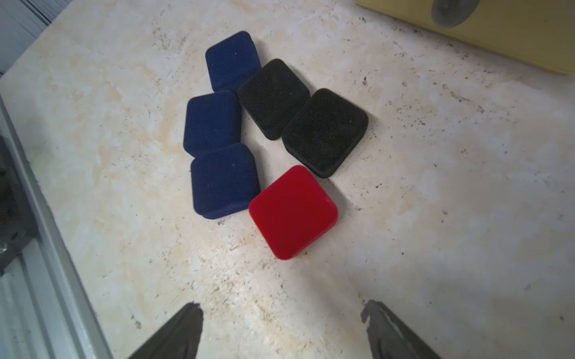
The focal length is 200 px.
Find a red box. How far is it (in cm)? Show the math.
Position in the image: (294, 213)
Opposite edges: (263, 235), (322, 189)
Apparent span = sqrt((322 - 263)^2 + (235 - 189)^2) = 75 px
True span: about 5.6 cm
Distance = focal length * true span / apparent span = 200 * 5.6 / 75 = 14.9 cm
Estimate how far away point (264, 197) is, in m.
0.159
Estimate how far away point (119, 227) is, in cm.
21.9
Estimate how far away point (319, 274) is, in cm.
15.7
